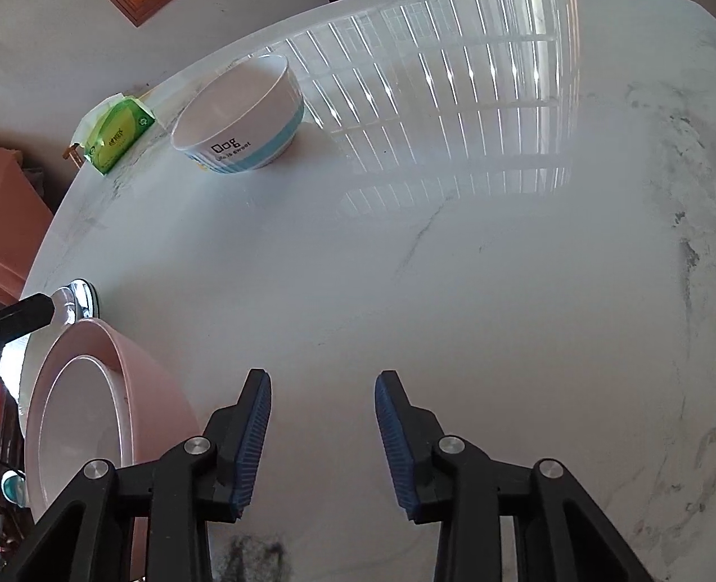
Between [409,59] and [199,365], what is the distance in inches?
12.16

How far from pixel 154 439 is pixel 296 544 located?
90 mm

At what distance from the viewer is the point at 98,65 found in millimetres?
931

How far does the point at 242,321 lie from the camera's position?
208 millimetres

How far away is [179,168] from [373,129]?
0.230m

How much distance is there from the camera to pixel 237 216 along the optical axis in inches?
9.95

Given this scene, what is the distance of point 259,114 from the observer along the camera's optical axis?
8.06 inches

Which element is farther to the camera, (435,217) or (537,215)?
(435,217)

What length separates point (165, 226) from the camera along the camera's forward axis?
0.291m

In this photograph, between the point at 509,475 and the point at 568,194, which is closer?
the point at 509,475

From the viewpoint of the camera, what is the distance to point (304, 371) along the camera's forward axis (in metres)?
0.179

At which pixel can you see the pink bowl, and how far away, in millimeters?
(153, 401), 122 millimeters

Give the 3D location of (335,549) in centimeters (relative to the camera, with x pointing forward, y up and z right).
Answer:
(13.2, -12.4, -0.7)

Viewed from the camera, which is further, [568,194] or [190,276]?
[190,276]

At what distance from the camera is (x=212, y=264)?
0.790ft

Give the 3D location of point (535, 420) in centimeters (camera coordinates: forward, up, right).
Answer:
(13.0, -5.6, 7.9)

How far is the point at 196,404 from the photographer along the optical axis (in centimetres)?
19.5

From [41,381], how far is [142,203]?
10.12 inches
